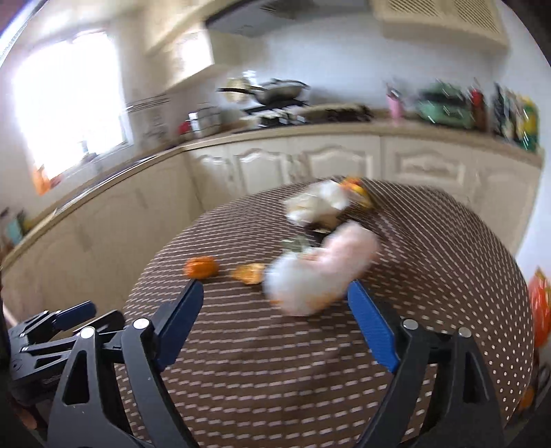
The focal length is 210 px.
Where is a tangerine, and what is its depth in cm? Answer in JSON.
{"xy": [201, 267], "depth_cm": 25.6}
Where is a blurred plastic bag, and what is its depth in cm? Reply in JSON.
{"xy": [320, 272], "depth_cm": 17.1}
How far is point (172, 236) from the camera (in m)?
1.321
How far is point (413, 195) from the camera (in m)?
0.330
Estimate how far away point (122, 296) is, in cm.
101.2
